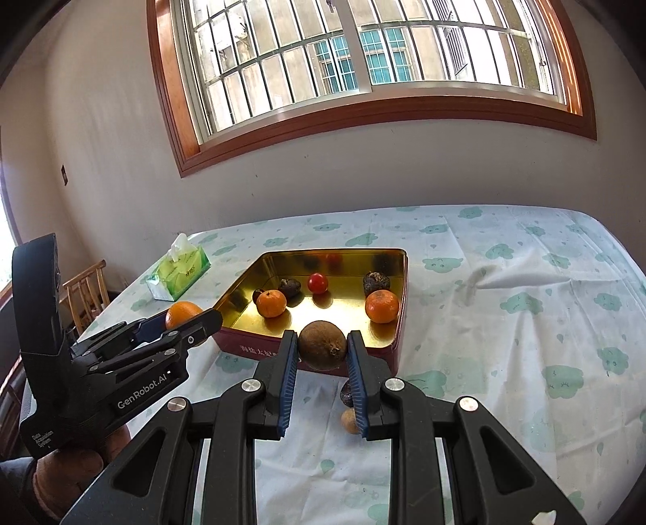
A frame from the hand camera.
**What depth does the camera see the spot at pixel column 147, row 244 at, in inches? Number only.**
46.9

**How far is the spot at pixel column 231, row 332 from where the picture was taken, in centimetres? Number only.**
26.2

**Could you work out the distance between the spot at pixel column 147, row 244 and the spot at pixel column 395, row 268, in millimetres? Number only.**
1420

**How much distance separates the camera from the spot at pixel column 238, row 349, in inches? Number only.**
11.1

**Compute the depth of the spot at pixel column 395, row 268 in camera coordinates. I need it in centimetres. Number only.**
34.5

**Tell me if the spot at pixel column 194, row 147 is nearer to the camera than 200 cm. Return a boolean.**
true

